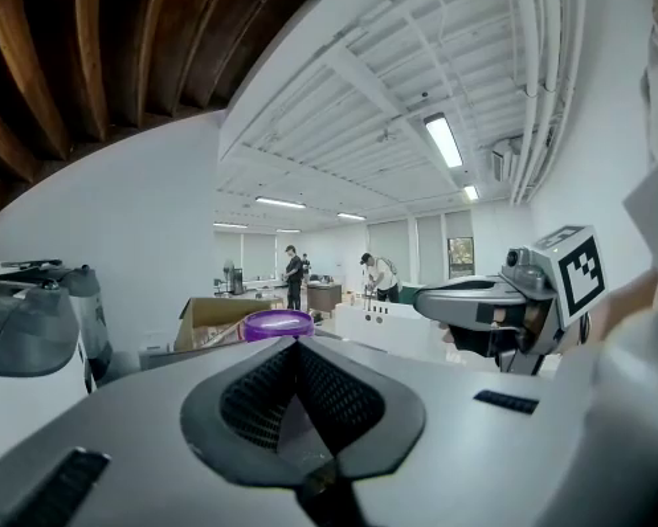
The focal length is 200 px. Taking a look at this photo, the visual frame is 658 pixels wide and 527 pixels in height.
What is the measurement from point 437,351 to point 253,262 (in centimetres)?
484.1

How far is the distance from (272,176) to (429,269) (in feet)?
15.126

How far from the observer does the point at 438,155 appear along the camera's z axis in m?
2.547

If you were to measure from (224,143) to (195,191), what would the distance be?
2.657 feet

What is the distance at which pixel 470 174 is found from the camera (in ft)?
10.829

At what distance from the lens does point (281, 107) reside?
156.7 centimetres

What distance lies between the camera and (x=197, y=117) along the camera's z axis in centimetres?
117.8

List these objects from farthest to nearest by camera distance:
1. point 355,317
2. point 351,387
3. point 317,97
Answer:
point 355,317
point 317,97
point 351,387

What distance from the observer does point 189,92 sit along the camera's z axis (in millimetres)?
927

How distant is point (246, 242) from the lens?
214.00 inches

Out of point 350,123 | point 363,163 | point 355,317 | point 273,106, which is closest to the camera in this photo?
point 273,106

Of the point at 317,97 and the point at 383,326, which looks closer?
the point at 317,97

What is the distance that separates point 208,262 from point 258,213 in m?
3.829

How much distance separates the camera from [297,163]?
281.1 cm

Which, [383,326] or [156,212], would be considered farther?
[383,326]

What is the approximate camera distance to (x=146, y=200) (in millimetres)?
992

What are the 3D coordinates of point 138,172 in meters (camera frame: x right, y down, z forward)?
(-1.307, -0.603, 0.910)

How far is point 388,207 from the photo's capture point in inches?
198.94

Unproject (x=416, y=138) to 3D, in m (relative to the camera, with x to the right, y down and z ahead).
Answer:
(1.023, -1.345, 1.928)

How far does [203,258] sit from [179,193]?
55.2 cm

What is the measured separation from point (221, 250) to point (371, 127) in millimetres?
5126

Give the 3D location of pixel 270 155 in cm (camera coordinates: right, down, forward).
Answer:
(-78.1, -150.3, 244.1)

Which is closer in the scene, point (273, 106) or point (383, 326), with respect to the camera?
point (273, 106)
